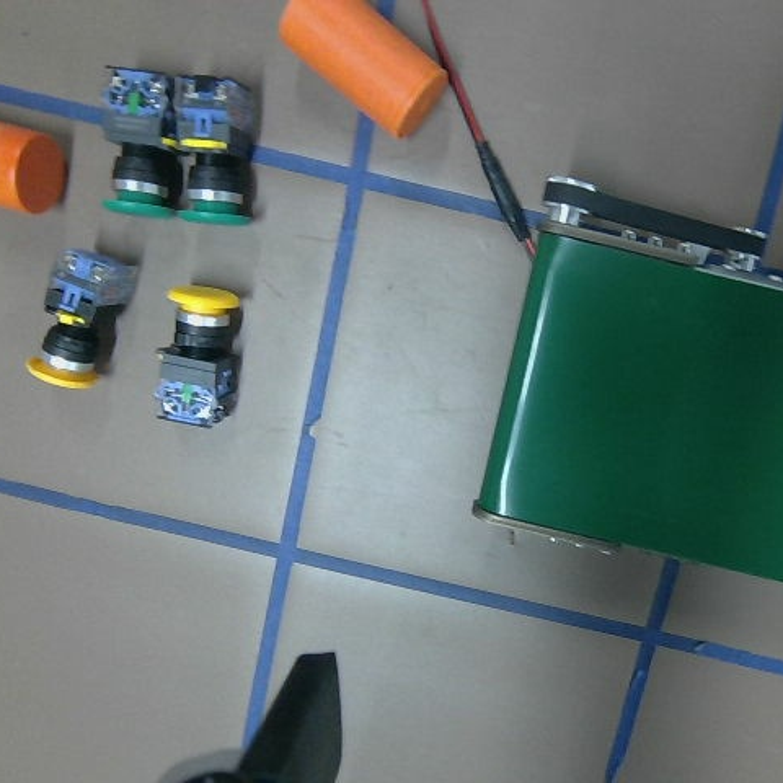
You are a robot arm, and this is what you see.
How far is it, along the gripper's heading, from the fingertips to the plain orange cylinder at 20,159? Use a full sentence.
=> The axial distance from the jaws to the plain orange cylinder at 20,159 is 26.9 centimeters.
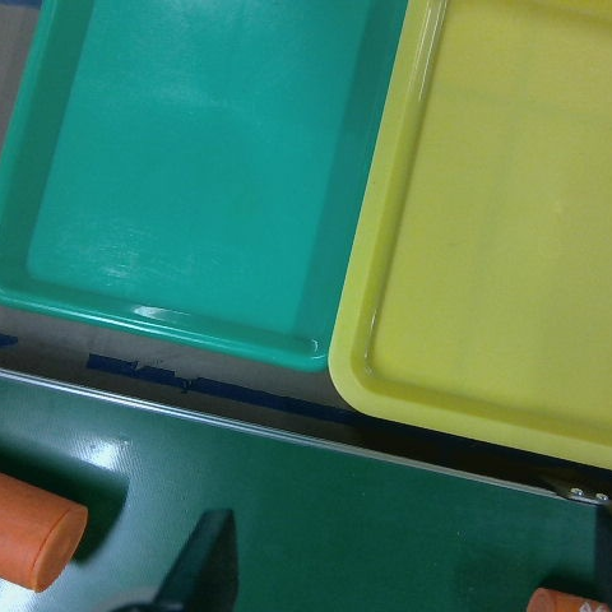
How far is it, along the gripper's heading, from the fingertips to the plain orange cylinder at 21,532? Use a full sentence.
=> The axial distance from the jaws to the plain orange cylinder at 21,532 is 13.4 centimeters.
